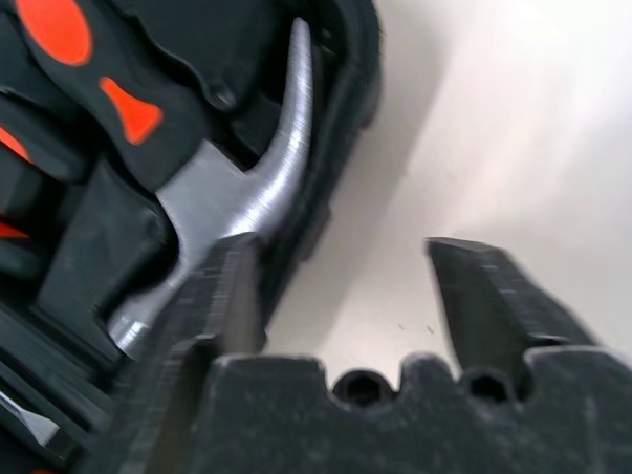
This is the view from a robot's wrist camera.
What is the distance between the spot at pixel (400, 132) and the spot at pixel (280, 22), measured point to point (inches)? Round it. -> 2
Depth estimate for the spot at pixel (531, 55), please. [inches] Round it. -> 5
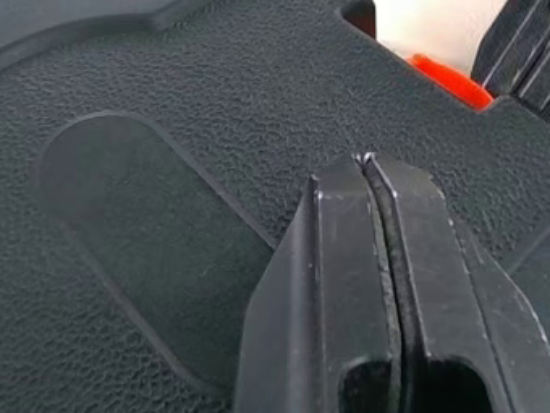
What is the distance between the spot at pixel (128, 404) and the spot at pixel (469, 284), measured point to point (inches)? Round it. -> 2
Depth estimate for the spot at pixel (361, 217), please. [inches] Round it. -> 3
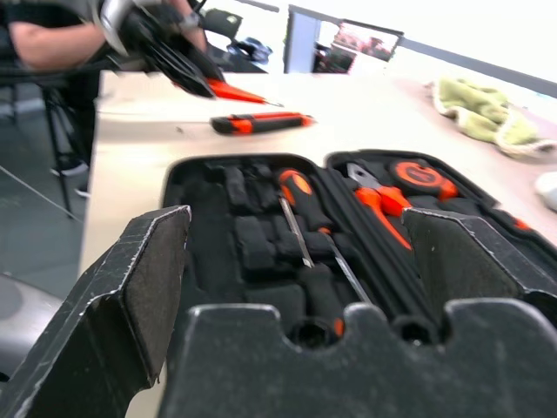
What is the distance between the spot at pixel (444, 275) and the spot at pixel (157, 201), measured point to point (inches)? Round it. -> 11
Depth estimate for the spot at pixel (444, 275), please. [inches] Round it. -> 3
